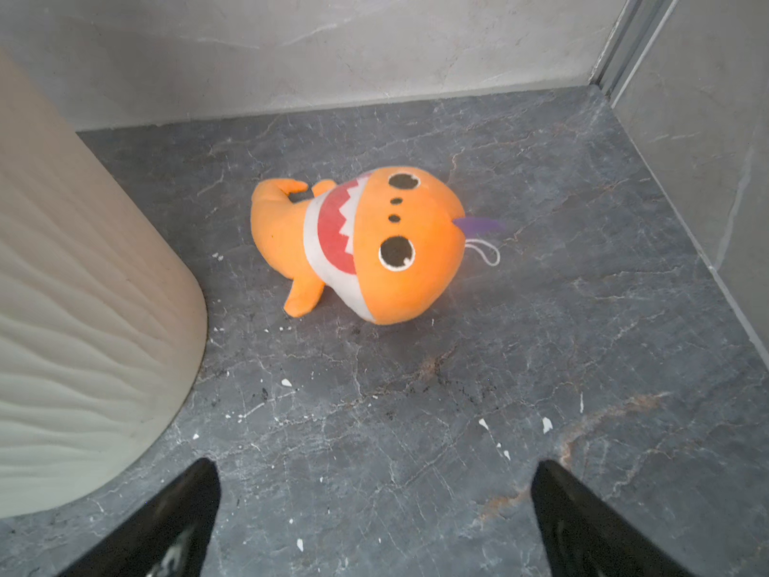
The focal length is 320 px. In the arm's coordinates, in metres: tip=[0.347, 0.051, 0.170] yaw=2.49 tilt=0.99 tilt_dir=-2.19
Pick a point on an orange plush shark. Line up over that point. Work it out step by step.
Orange plush shark: pixel (374, 239)
Spot straight below the gripper: (385, 481)
Error right in the picture ≈ -0.003 m
Error up in the picture ≈ 0.132 m
Picture right, in the arm's axes = (cos(yaw), sin(yaw)) = (cos(2.49), sin(2.49)) = (-0.795, 0.606)
Picture up, in the arm's axes = (-sin(yaw), cos(yaw)) = (-0.606, -0.795)
Move = error right × picture right + error up × picture up = -0.003 × (-0.795, 0.606) + 0.132 × (-0.606, -0.795) = (-0.078, -0.107) m
New position = tip + move = (0.347, 0.051) + (-0.078, -0.107) = (0.269, -0.056) m
Distance to move = √((-0.078)² + (-0.107)²) = 0.132 m
Lined up before moving (within 0.02 m)? 0.132 ≥ 0.02, so no
